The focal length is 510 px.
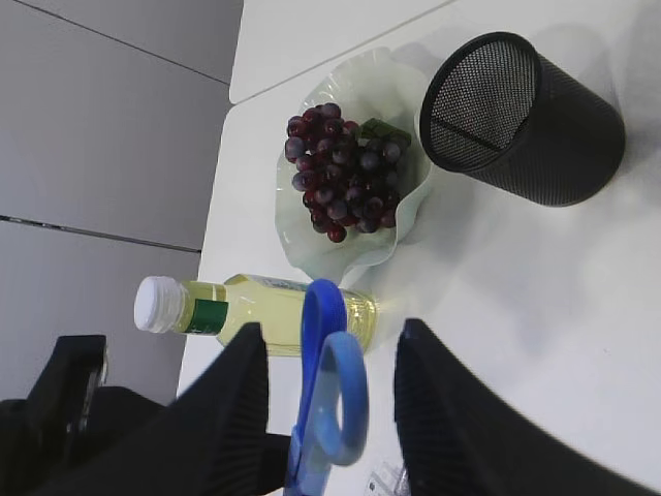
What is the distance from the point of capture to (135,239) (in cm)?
108.5

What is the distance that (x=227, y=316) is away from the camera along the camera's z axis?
0.390 meters

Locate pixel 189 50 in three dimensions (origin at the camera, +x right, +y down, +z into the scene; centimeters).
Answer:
(-33.1, -41.3, 118.2)

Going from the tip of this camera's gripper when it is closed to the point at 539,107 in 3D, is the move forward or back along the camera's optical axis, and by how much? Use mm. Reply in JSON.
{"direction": "forward", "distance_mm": 140}

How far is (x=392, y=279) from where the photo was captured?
0.460 meters

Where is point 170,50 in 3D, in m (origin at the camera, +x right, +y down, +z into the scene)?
(-0.365, -0.402, 1.153)

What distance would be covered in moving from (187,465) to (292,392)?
0.503m

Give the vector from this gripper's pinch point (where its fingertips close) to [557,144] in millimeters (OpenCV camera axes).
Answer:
(125, -72, 160)

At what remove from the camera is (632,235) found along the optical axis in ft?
1.012

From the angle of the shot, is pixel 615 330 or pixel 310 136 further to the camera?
pixel 310 136

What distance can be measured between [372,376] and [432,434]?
386 mm

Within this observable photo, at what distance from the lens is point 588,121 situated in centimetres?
29.2

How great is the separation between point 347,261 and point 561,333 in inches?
7.58

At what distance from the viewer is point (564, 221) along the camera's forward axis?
13.53 inches

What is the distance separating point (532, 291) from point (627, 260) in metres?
0.064

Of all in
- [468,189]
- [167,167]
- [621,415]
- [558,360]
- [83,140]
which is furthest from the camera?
[167,167]

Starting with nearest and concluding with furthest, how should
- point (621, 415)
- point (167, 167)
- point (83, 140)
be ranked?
1. point (621, 415)
2. point (83, 140)
3. point (167, 167)

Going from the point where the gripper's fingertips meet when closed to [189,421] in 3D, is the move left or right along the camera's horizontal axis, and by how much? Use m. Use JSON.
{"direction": "left", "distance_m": 0.021}

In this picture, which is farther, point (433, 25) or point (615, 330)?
point (433, 25)

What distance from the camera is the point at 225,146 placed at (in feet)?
2.662

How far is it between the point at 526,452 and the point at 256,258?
60.9 cm

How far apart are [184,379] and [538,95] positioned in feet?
2.217

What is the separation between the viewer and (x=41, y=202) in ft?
3.222

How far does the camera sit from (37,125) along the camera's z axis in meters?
0.981

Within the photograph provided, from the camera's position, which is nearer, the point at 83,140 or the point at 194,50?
the point at 83,140

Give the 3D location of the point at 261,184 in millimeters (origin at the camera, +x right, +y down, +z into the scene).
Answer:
(-96, -60, 690)

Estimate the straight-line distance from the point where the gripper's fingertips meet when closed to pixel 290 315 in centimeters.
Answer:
30.1
